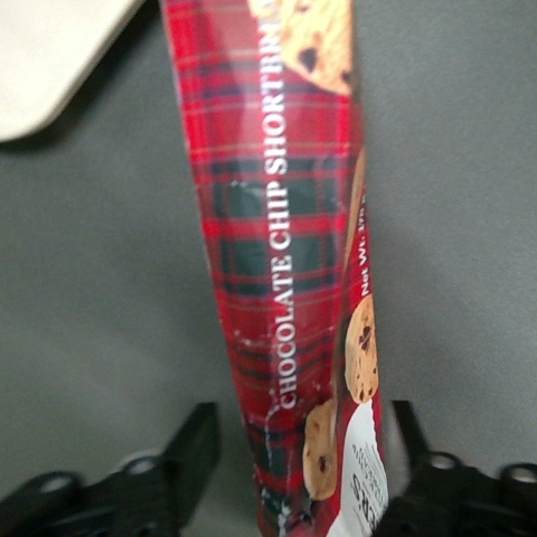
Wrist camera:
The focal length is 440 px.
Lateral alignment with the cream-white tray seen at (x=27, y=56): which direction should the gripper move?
Left

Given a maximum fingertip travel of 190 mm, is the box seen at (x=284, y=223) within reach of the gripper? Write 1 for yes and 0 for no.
1

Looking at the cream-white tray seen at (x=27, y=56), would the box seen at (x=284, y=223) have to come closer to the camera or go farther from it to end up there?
Farther

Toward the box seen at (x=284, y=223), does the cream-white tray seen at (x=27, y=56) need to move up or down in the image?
Down

